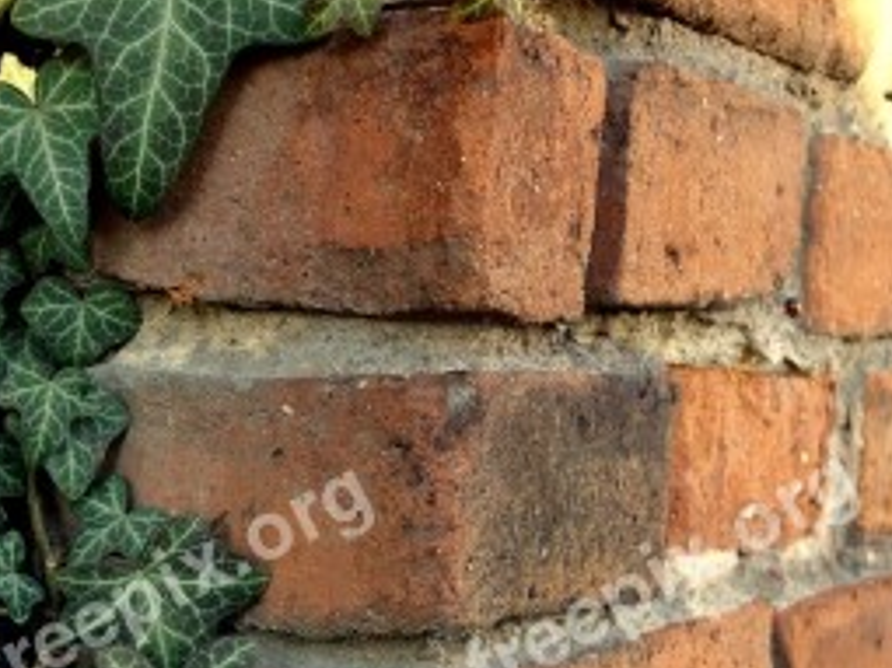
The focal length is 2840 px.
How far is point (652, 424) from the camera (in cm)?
83.7
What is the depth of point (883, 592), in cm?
102.3
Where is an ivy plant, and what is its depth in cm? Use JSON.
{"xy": [106, 596], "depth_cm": 78.8}
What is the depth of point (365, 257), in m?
0.741
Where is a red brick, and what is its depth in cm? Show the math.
Location: (418, 470)
Edges: (131, 435), (662, 512)
Size in pixels = √((662 − 131)² + (512 − 435)²) = 537 px
Real size ≈ 14.5 cm
Distance from the camera = focal length × real size ÷ size in pixels = 2840 × 14.5 ÷ 537 = 76.7 cm
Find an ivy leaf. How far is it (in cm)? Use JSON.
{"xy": [166, 19], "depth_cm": 74.8}
